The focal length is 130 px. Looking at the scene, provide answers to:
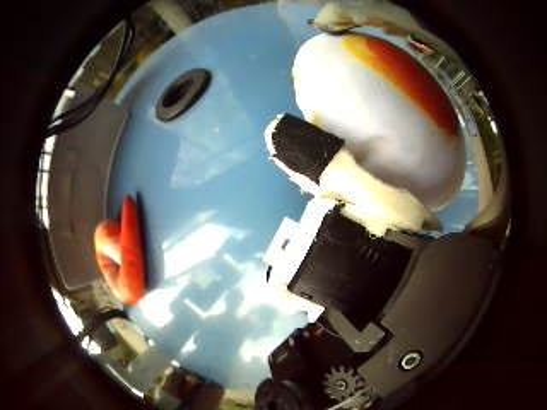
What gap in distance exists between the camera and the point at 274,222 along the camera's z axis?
0.08 meters

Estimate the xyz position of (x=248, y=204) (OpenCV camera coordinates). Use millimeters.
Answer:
(-16, 1, 83)

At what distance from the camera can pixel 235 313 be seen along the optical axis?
0.278ft

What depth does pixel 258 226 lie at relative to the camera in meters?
0.08

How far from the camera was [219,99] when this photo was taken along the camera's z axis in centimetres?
8.7

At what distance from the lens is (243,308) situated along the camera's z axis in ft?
0.28

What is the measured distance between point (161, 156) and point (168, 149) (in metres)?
0.01

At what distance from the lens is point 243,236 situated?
8.4 centimetres

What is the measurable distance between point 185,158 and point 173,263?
94mm

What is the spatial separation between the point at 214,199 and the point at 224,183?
0.043ft

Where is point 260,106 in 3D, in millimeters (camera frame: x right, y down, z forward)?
(-9, -72, 83)

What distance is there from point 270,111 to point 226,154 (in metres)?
0.04

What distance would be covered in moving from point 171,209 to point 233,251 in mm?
64

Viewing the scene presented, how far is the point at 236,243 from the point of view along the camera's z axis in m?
0.08

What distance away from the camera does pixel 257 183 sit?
8.3 centimetres

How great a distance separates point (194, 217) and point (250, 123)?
81 mm

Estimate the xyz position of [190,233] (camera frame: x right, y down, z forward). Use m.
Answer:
(-0.064, 0.024, 0.088)

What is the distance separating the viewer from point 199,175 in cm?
8.8
